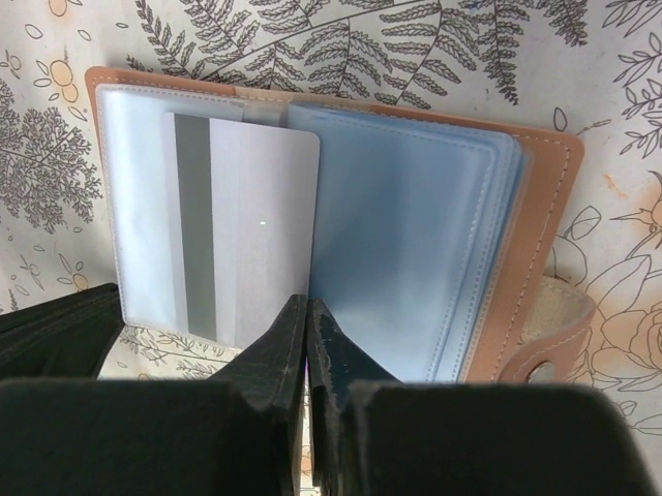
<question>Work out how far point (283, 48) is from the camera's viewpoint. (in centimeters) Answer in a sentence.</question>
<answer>Relative to the camera, point (283, 48) sits at a depth of 13.7 centimeters.</answer>
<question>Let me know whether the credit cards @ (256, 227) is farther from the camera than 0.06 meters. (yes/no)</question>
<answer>Yes</answer>
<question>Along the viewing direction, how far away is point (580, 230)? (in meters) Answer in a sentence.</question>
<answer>The range from the camera to point (580, 230) is 0.129 meters.</answer>
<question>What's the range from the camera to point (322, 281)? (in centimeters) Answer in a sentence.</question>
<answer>Point (322, 281) appears at a camera distance of 14.9 centimeters.</answer>
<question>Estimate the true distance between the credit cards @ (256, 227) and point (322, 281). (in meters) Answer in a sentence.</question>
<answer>Measured point to point, the credit cards @ (256, 227) and point (322, 281) are 0.028 meters apart.</answer>
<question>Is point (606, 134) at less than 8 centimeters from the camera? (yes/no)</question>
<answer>No</answer>
